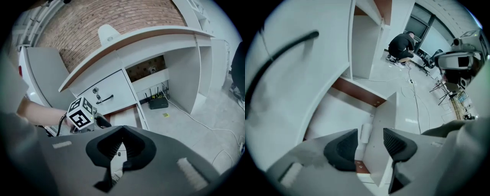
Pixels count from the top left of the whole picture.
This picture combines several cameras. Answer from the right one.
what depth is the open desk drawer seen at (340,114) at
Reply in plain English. Close to 21.4 centimeters.
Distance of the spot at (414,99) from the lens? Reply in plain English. Estimated at 78.2 centimeters.
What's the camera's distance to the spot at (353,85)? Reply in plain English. Its depth is about 20.3 centimeters.
